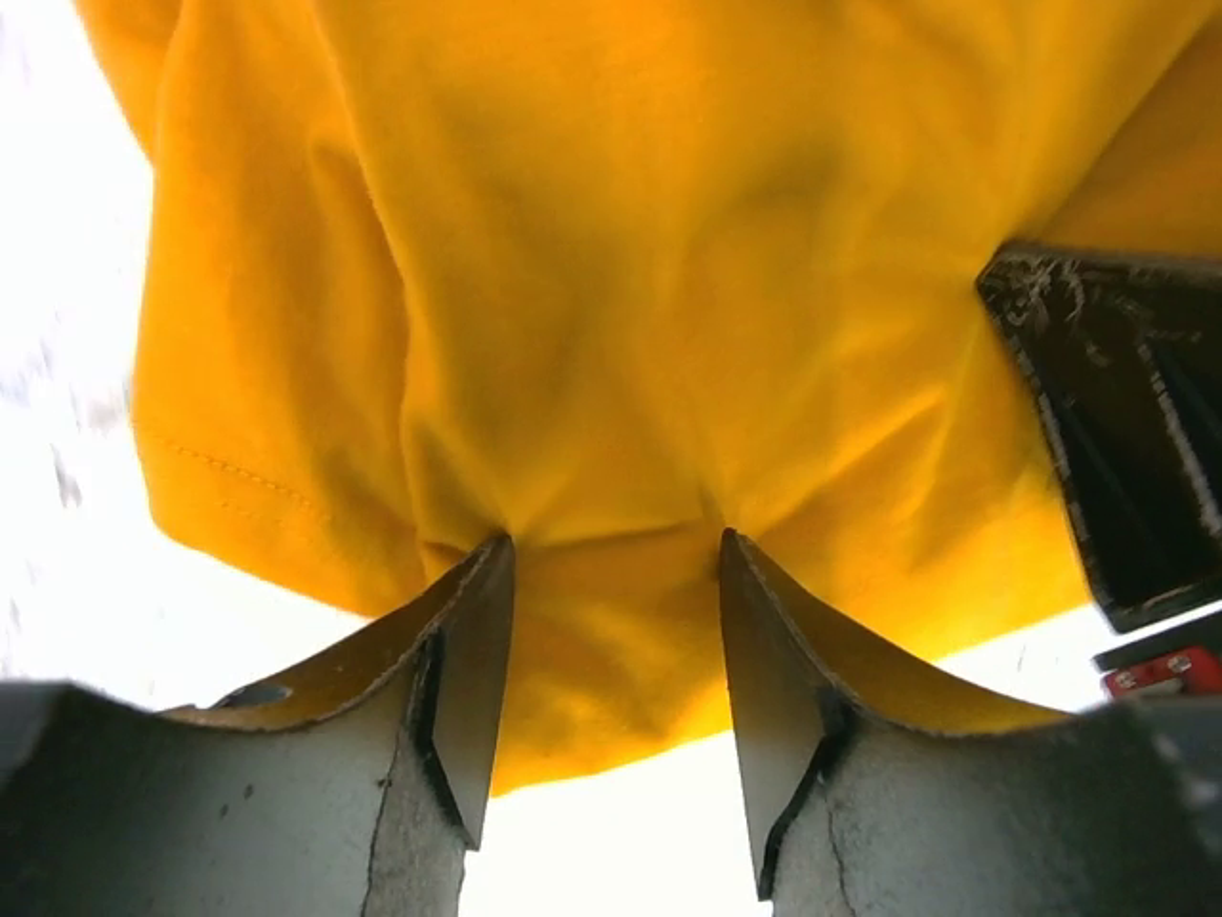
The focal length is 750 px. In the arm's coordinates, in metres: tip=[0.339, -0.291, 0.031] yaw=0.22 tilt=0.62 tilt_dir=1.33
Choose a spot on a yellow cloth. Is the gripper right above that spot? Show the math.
Yellow cloth: pixel (592, 277)
Where the gripper would land: (610, 550)
Offset right in the image: about -0.003 m
Offset up in the image: about 0.054 m
Image right, in the arm's axes = (cos(yaw), sin(yaw)) = (cos(0.22), sin(0.22)) = (0.976, 0.218)
Image up, in the arm's axes = (-sin(yaw), cos(yaw)) = (-0.218, 0.976)
Move = offset right * image right + offset up * image up = -0.003 * (0.976, 0.218) + 0.054 * (-0.218, 0.976) = (-0.015, 0.052) m
Target = tip + move = (0.339, -0.291) + (-0.015, 0.052) = (0.324, -0.239) m
Distance to move = sqrt((-0.015)^2 + 0.052^2) = 0.054 m
Lined up (within 0.02 m)? 0.054 >= 0.02, so no
